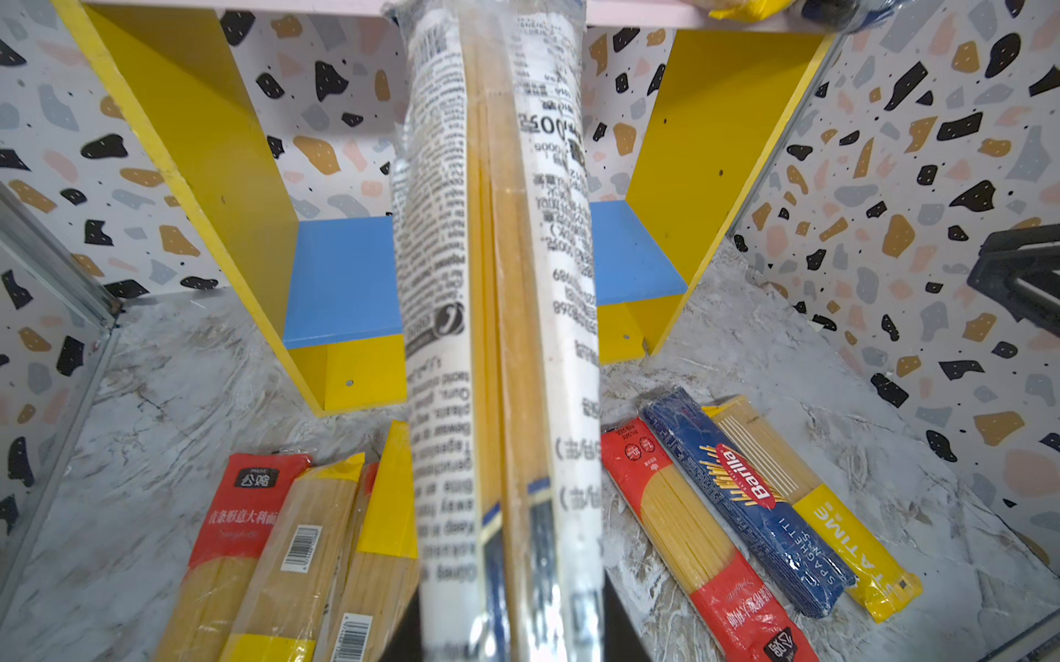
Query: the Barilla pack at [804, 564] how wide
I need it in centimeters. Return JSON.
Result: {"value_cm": 6.2}
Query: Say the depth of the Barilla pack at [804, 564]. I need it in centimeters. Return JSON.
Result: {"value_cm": 39.8}
